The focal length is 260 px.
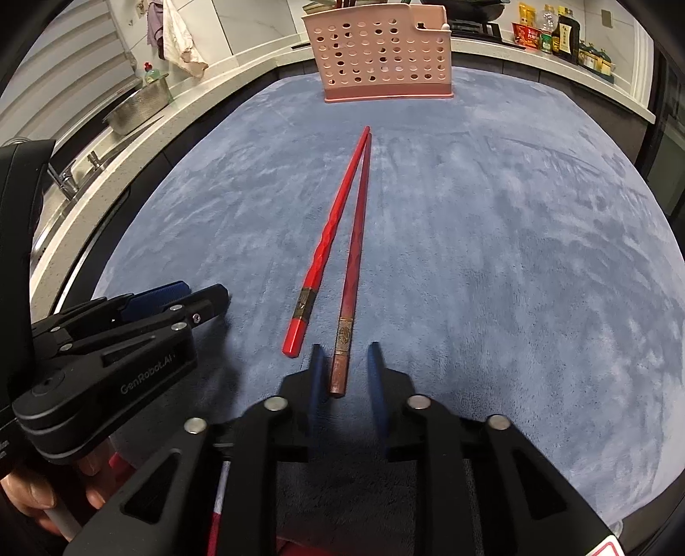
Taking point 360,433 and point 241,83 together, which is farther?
point 241,83

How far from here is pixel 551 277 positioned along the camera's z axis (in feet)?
0.415

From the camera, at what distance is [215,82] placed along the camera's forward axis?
0.492 meters

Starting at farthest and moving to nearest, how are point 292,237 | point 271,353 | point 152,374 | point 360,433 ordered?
1. point 292,237
2. point 271,353
3. point 360,433
4. point 152,374

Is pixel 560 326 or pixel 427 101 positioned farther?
pixel 427 101

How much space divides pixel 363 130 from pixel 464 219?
158 mm

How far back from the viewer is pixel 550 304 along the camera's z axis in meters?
0.119

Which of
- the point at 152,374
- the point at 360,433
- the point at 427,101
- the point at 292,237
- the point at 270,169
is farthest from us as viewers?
the point at 427,101

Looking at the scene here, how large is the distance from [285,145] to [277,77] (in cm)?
64.2

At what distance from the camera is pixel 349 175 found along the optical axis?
20.4 cm

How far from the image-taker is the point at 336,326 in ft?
0.463

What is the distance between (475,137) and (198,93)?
25.53 inches

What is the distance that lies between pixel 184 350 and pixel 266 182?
188 millimetres

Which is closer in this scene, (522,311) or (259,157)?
(522,311)

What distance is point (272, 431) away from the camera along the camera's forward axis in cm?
6.7

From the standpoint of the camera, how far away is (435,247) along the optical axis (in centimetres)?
15.5

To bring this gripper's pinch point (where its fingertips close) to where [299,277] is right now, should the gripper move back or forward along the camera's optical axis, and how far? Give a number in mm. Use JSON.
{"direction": "forward", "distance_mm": 34}

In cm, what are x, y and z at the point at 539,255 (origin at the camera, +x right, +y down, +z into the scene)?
(12.4, -2.0, 13.5)

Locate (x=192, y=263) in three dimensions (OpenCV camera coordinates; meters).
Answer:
(-0.126, -0.020, 0.194)

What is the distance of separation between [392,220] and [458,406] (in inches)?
4.77

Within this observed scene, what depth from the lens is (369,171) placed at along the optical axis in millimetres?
205

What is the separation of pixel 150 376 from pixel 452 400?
0.125 meters

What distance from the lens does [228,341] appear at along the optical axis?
149 millimetres

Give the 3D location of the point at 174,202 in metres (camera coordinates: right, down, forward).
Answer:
(-0.204, -0.103, 0.260)

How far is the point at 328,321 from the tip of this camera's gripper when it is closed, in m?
0.025

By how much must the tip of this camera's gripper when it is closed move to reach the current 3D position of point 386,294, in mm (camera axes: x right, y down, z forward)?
(22, -32, 16)

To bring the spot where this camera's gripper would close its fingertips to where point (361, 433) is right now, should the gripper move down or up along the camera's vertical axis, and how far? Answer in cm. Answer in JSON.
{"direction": "down", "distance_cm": 3.1}
